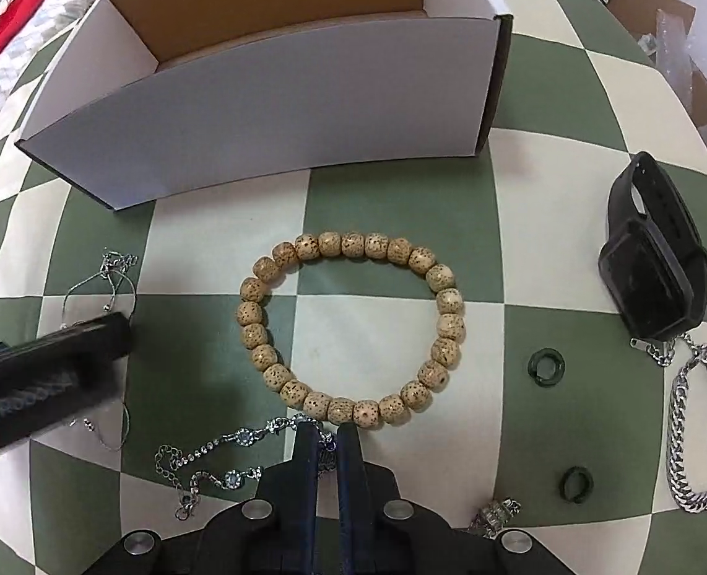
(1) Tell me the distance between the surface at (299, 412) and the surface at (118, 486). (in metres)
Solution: 0.091 metres.
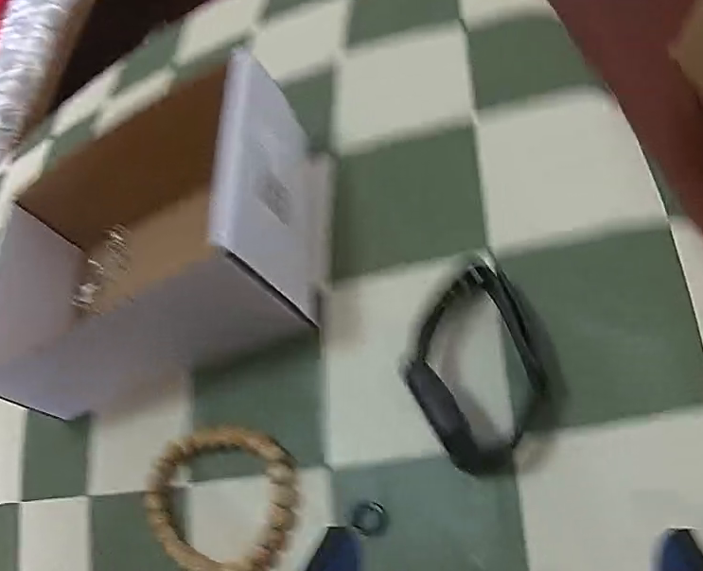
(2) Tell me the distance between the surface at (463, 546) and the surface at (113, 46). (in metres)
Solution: 1.781 metres.
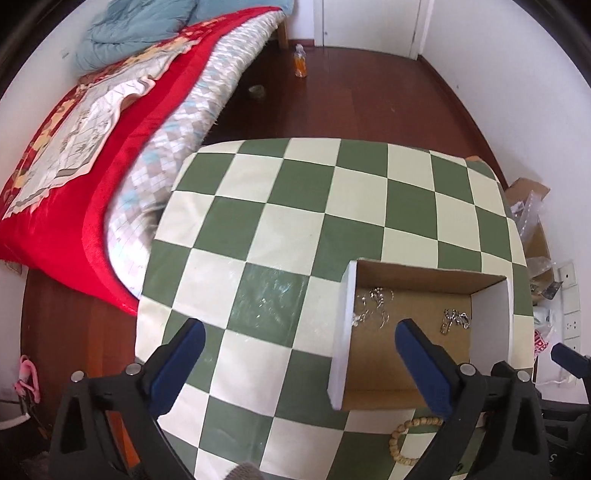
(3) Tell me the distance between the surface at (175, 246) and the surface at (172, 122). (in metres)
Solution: 0.276 metres.
